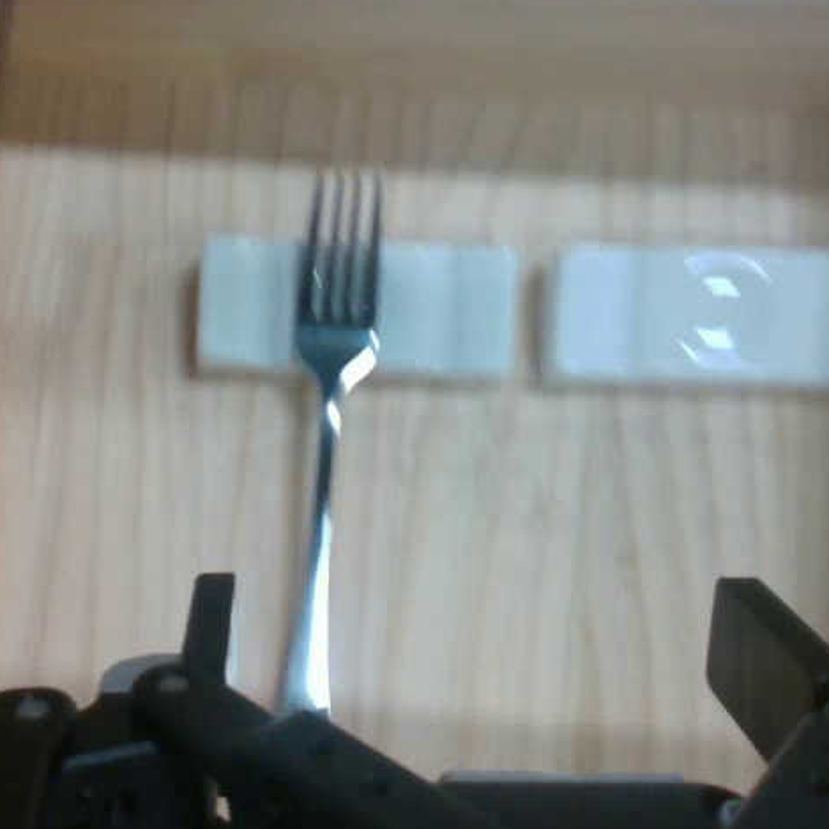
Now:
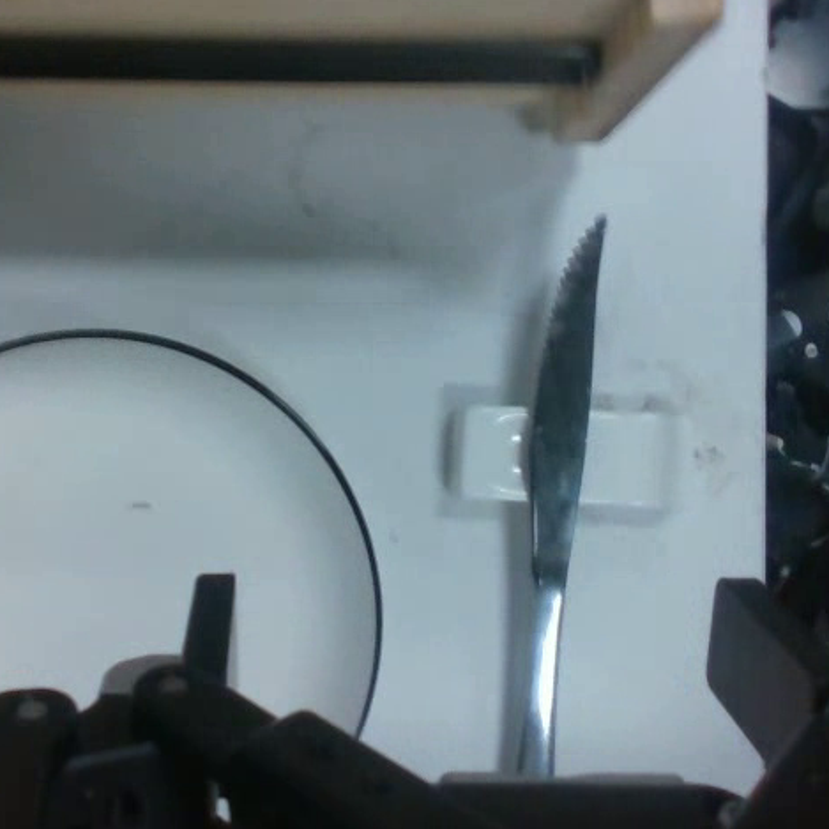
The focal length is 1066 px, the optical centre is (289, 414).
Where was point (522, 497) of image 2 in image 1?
out of view
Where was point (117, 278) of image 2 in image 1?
out of view
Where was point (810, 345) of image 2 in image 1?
out of view
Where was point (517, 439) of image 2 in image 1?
out of view
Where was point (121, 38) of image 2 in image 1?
out of view
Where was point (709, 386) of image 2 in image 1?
out of view
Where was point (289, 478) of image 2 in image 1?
out of view
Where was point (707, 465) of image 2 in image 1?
out of view
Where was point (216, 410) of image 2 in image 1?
out of view
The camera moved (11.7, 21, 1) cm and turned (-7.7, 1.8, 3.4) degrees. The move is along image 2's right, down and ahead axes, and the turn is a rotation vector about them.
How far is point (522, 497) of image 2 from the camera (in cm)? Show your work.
Match in image 1: out of view, so can't triangulate
Depth by eye ≈ 32.8 cm
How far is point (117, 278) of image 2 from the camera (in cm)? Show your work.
Match in image 1: out of view, so can't triangulate
Depth by eye ≈ 35.1 cm
